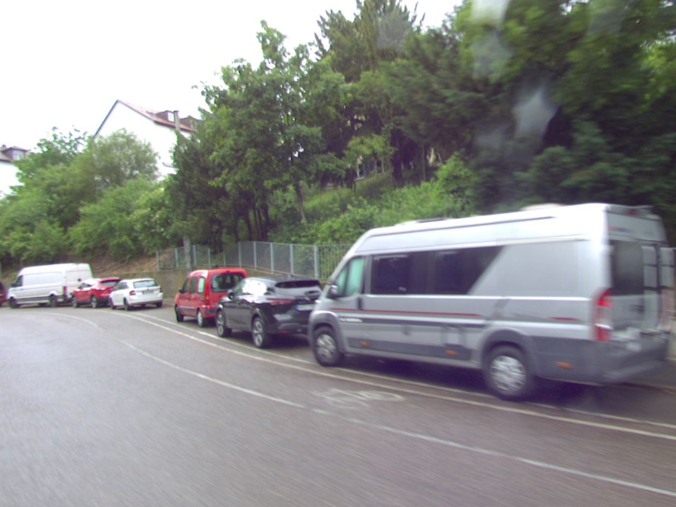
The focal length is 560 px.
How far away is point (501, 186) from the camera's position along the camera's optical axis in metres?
11.8

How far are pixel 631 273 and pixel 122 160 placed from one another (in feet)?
153

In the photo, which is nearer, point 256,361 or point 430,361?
point 430,361

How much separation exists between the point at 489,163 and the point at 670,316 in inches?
213

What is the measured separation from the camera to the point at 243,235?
32.2 m

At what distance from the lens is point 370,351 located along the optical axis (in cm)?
923

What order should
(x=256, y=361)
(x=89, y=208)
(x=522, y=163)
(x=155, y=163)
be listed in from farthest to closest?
(x=155, y=163), (x=89, y=208), (x=522, y=163), (x=256, y=361)

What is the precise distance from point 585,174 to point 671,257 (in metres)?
2.74

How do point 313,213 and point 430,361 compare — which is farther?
point 313,213

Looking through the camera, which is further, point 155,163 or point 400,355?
point 155,163

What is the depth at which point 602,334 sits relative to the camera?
6116 mm

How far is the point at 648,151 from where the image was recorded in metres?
10.9

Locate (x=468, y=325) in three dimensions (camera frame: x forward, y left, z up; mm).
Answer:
(7533, -1815, -968)

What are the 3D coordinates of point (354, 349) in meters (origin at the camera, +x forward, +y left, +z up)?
(9.63, -0.30, -1.62)

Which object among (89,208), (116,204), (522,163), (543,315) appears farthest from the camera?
(116,204)

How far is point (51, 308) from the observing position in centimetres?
3598

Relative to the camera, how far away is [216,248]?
28.2m

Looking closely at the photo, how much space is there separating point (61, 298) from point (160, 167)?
22.8m

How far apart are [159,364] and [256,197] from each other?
16.2m

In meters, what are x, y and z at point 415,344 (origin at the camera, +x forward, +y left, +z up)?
(8.48, -1.20, -1.36)

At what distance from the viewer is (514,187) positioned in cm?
1182

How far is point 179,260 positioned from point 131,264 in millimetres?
8400

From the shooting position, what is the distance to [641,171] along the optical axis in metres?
10.00
